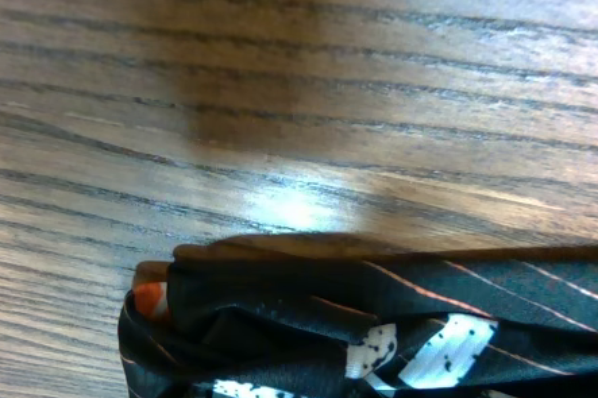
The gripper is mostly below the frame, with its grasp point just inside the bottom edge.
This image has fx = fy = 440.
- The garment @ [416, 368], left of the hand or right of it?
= right
